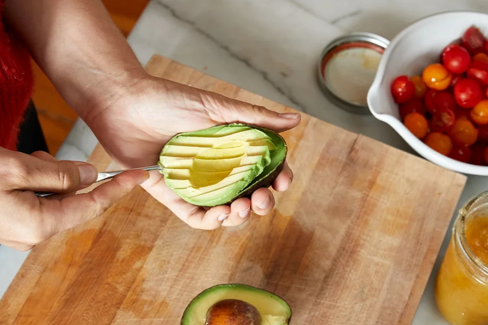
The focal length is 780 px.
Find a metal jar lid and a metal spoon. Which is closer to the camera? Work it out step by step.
Metal jar lid: at (350, 69), depth ≈ 76.3 cm
Metal spoon: at (106, 176), depth ≈ 57.4 cm
Depths: 57.4 < 76.3
Closer to the camera: metal spoon
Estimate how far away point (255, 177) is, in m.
0.597
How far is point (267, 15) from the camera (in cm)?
81.4
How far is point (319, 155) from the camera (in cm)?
67.7
